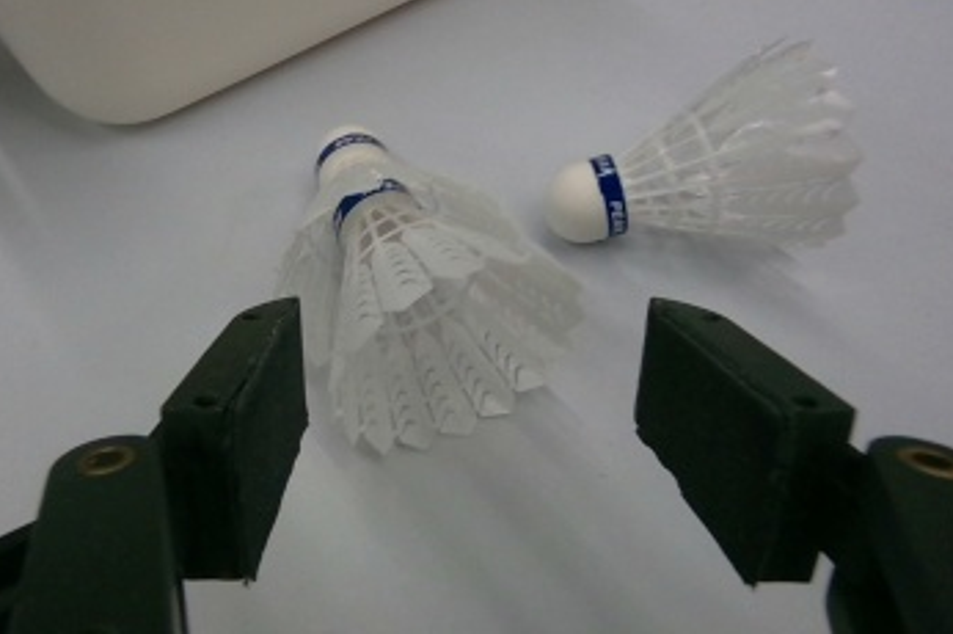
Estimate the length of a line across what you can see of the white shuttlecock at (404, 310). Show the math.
True span ≈ 8.2 cm
Edge pixels: (289, 249), (542, 384)
Apparent span = sqrt((542 - 289)^2 + (384 - 249)^2) = 287 px
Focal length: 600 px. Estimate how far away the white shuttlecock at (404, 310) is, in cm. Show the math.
Distance = focal length * true span / apparent span = 600 * 8.2 / 287 = 17.1 cm
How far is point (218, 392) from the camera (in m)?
0.071
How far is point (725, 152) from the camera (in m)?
0.167
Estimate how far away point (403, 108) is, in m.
0.234
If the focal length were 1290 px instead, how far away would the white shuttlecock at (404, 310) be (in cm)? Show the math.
Distance = focal length * true span / apparent span = 1290 * 8.2 / 287 = 36.9 cm
